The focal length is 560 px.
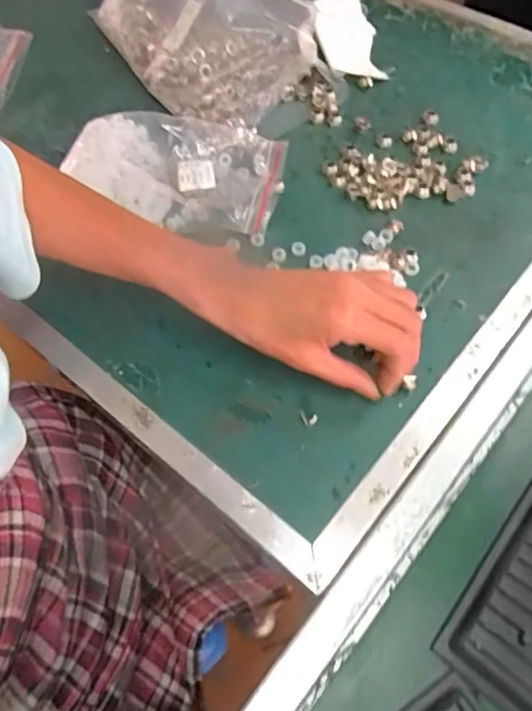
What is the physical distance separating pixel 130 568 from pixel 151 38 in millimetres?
507

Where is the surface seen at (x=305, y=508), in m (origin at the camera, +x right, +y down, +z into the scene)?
(0.024, 0.096, 0.354)

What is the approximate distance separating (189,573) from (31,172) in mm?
369

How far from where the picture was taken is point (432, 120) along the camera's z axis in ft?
1.786

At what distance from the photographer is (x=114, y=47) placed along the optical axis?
1.937 ft

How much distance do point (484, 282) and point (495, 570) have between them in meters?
0.219

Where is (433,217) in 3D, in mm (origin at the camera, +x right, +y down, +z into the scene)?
(141, -118, 486)

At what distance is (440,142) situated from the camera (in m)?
0.528

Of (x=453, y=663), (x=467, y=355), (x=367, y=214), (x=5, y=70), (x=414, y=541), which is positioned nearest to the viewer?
(x=453, y=663)

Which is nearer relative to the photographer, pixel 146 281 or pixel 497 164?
pixel 146 281

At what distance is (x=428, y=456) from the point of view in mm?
375

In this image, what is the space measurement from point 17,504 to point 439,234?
0.380 metres

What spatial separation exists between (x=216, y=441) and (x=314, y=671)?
14.4cm

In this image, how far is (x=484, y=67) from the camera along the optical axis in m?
0.602

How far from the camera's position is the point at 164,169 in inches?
18.75

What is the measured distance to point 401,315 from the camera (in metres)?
0.352

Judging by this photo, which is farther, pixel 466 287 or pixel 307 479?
pixel 466 287

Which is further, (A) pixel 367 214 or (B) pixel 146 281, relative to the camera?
(A) pixel 367 214

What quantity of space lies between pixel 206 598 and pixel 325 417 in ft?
0.903

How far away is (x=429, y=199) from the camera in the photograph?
497mm

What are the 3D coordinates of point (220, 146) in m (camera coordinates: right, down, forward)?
(-0.041, -0.188, 0.497)

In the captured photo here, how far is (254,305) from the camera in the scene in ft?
1.150

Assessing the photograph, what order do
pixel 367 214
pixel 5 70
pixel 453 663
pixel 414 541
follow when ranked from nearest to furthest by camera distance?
pixel 453 663, pixel 414 541, pixel 367 214, pixel 5 70
